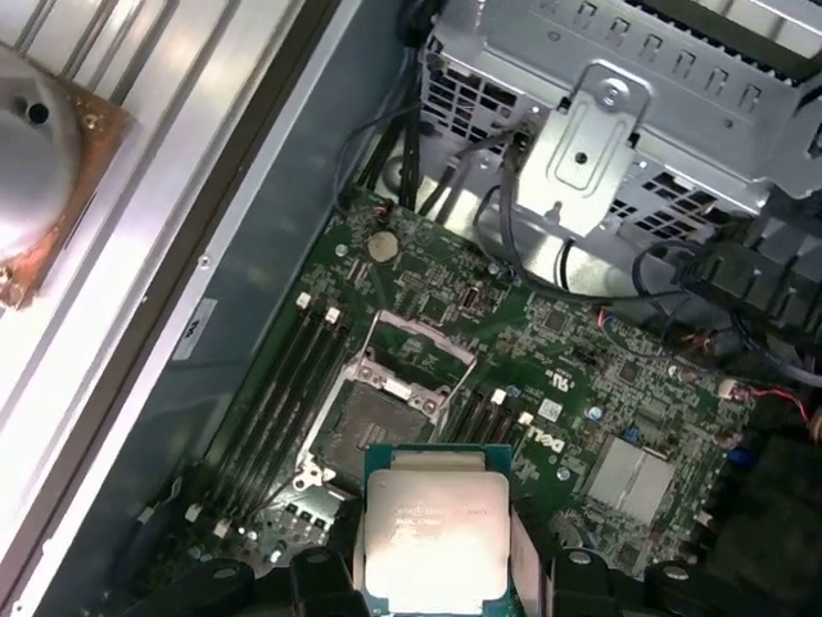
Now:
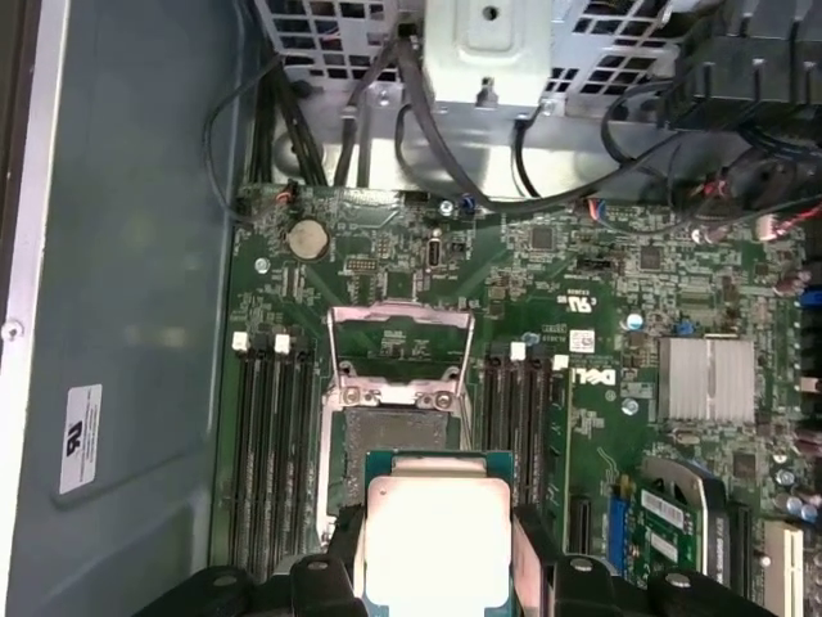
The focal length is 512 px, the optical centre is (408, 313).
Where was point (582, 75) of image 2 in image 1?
[639, 214]
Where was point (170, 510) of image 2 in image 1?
[207, 398]
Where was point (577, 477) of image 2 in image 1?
hidden
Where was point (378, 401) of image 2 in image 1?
[381, 386]
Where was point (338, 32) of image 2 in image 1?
[472, 110]
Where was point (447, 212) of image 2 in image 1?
[493, 272]
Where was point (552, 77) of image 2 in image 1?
[616, 206]
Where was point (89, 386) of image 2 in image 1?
[212, 299]
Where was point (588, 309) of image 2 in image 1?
[565, 388]
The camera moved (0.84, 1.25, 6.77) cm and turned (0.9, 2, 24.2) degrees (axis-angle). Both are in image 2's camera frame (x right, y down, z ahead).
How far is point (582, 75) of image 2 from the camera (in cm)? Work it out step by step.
In image 1: (639, 214)
Lens distortion: small
Without the rotation = (639, 214) rotated by (-0.9, -2, -24.2) degrees = (560, 143)
Shift in y = 143 − 75 = 68 px
Pixels from centre = 143 − 313 = -170 px
Depth = (focal length × move down − pixels from centre × move ahead) ÷ shift = (512 × 1.25 − (-170) × 6.77) ÷ 68 = (640 − (-1150.9)) ÷ 68 = 1790.9 ÷ 68 = 26.3 cm
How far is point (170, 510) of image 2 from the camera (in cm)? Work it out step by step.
In image 1: (207, 398)
Lens distortion: small
Without the rotation = (207, 398) rotated by (-0.9, -2, -24.2) degrees = (241, 487)
Shift in x = 241 − 170 = 71 px
Pixels from centre = 241 − 408 = -167 px
Depth = (focal length × move right − pixels from centre × move ahead) ÷ shift = (512 × 0.84 − (-167) × 6.77) ÷ 71 = (430.08 − (-1130.59)) ÷ 71 = 1560.67 ÷ 71 = 22.0 cm
